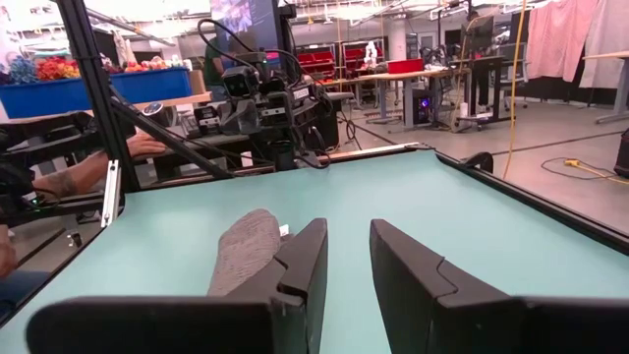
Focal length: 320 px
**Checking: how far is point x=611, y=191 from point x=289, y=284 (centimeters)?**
~287 cm

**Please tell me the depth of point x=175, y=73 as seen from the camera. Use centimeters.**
~156 cm

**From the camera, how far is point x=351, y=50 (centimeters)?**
~431 cm

